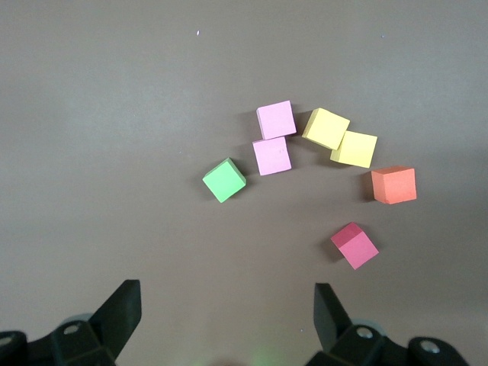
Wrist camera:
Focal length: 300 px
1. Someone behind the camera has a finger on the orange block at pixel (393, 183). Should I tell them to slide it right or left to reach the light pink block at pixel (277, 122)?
left
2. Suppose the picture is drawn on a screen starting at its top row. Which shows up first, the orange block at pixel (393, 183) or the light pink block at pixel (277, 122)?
the light pink block
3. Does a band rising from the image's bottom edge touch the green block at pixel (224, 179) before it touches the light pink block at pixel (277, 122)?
yes
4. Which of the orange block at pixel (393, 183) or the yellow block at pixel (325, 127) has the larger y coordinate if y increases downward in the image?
the orange block
